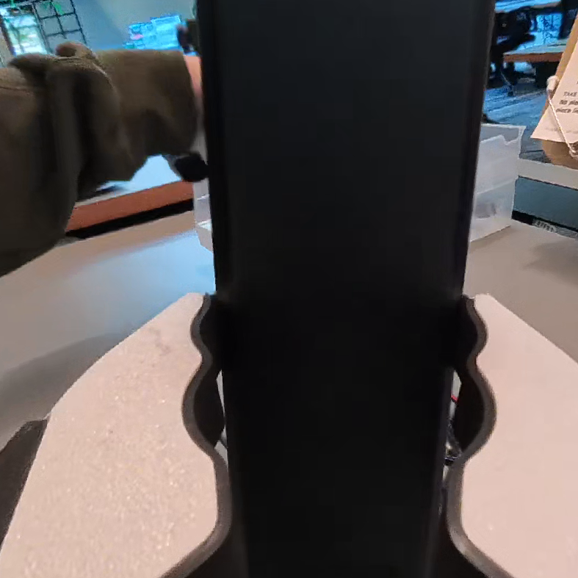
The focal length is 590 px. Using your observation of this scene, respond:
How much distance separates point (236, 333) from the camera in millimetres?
122

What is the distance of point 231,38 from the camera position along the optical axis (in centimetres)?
10.5

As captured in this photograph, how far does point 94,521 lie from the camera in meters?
0.075

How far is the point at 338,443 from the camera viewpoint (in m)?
0.128

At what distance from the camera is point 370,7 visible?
0.334 feet

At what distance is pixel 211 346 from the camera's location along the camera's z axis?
122 mm
